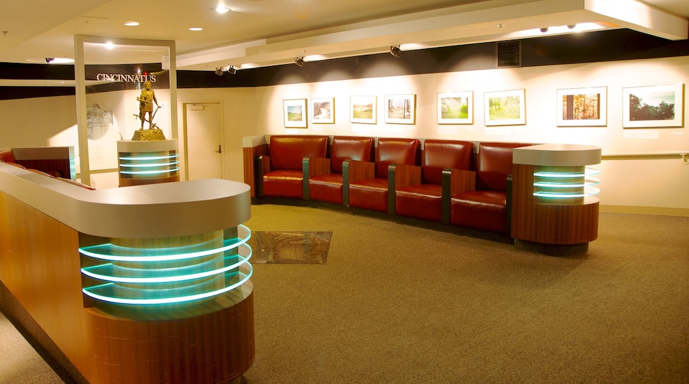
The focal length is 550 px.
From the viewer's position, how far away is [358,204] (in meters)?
8.29

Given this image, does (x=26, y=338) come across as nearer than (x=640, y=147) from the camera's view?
Yes

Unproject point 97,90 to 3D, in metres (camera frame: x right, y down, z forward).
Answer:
(-4.44, -1.82, 9.84)

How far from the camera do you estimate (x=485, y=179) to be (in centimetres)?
742

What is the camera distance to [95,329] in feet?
9.37

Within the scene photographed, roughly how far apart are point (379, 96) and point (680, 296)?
6.17 m

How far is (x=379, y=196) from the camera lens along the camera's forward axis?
312 inches

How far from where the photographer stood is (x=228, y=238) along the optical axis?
3.12 m

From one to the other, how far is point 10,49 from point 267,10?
16.7 ft

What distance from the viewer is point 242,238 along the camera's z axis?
10.3ft

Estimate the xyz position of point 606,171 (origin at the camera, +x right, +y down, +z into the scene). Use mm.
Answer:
(3825, -305, 8008)

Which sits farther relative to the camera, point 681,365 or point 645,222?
point 645,222

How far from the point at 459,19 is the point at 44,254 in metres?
4.97

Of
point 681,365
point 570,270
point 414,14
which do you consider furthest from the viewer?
point 414,14

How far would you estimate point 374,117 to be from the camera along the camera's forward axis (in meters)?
9.96

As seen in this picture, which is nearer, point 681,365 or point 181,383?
point 181,383

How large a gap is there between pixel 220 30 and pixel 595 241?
19.2 ft

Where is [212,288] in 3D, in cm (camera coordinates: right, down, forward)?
(-72, 52, 297)

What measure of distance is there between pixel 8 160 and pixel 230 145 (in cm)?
588

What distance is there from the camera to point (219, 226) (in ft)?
9.41

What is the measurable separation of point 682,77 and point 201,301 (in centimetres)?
724

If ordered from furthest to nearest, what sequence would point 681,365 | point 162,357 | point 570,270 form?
1. point 570,270
2. point 681,365
3. point 162,357

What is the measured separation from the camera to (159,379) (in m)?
2.79
